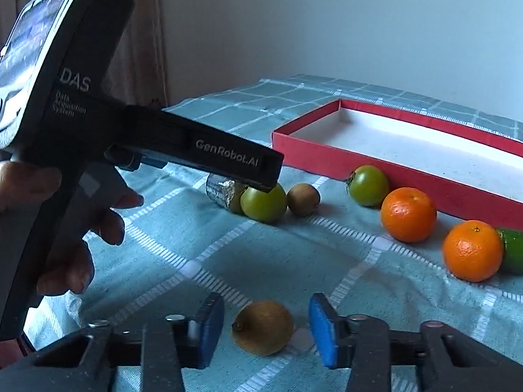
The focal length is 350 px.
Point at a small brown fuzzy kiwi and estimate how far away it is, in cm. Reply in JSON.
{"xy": [304, 199], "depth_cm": 27.2}
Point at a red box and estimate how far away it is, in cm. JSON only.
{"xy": [476, 174], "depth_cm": 35.1}
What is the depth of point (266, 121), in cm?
50.3
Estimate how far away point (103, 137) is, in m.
0.14
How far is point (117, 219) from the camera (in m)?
0.19
